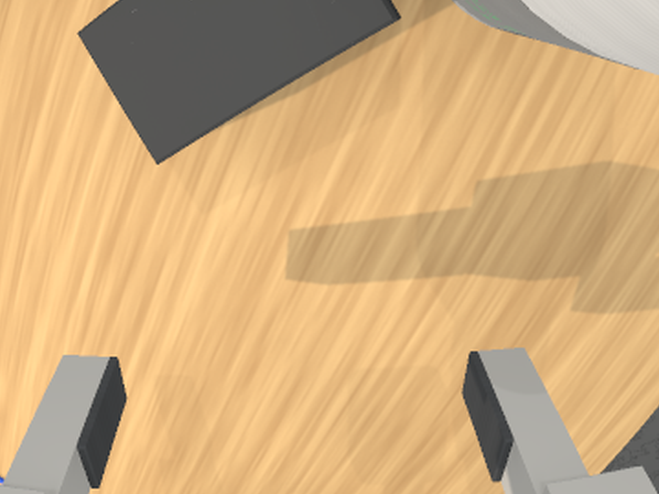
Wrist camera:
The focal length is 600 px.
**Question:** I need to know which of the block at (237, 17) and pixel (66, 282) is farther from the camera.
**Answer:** The more distant is pixel (66, 282).

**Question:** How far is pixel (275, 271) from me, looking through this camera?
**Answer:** About 7.9 inches from the camera.

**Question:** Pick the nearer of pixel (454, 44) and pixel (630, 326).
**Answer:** Pretty sure it's pixel (454, 44).

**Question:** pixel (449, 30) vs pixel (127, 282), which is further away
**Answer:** My answer is pixel (127, 282).

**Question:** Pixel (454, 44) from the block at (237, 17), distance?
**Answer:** About 2.6 inches, straight-line.

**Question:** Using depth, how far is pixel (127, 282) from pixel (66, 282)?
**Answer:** They're about 1.1 inches apart.

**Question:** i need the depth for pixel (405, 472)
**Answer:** That's 9.0 inches.

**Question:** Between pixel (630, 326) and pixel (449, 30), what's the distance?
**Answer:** Best guess: 4.7 inches.

